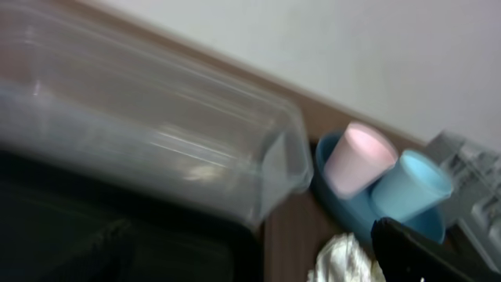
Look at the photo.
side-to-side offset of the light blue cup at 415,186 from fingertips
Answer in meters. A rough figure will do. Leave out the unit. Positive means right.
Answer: 0.21
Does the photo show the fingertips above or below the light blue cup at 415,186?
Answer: below
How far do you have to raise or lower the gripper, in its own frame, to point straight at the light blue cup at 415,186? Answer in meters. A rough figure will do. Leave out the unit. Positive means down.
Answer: 0.12
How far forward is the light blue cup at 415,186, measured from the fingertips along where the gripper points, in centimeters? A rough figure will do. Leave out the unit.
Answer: 20
